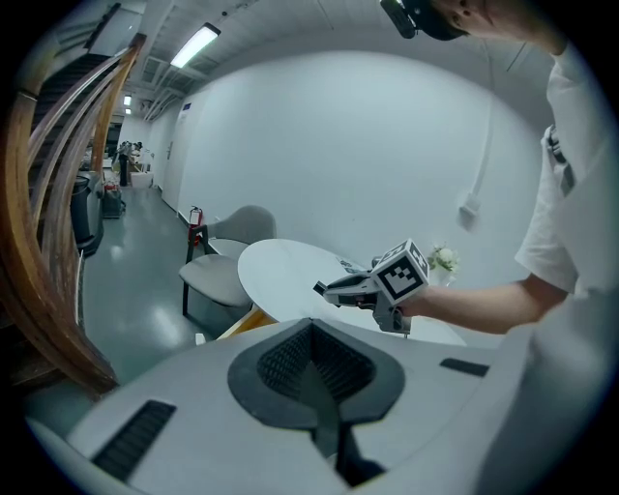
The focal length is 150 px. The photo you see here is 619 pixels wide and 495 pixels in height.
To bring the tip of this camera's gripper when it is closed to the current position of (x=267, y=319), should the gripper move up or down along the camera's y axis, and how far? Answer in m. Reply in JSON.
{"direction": "down", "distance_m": 0.237}

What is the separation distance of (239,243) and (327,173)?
954mm

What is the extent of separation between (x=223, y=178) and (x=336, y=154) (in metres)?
1.077

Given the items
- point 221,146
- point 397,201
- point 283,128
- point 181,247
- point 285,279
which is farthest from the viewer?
point 181,247

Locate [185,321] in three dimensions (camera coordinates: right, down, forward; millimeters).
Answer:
(-857, 525, 769)

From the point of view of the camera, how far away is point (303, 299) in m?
0.403

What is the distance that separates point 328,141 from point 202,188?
1.494 metres

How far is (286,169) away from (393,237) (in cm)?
78.8

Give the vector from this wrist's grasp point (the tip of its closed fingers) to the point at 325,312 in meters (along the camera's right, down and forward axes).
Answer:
(0.040, 0.133, 0.275)

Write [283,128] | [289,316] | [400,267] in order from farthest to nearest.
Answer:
[283,128]
[289,316]
[400,267]

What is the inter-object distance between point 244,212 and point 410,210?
995 mm

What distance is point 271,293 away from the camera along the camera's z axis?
37.4 cm

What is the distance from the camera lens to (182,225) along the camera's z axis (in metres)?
1.761

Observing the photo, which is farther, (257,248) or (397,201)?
(397,201)

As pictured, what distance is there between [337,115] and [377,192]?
0.553m

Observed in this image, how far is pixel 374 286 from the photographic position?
0.229 metres

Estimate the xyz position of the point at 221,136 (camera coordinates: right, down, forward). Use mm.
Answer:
(-890, -1134, 1163)

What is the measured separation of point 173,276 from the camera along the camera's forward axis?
3.380 ft

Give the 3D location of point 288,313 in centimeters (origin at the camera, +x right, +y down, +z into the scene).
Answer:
(-4.8, 16.5, 33.6)

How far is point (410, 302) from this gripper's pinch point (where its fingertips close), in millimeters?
209

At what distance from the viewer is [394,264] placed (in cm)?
19.4

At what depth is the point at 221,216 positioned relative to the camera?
1305 millimetres

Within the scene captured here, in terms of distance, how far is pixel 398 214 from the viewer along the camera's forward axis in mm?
680

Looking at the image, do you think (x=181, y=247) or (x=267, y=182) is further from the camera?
(x=181, y=247)

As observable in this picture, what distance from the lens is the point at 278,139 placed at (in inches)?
35.57

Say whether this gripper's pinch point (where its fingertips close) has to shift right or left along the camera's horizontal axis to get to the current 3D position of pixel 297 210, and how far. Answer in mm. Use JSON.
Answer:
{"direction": "left", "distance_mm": 78}

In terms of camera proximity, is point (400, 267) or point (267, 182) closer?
point (400, 267)
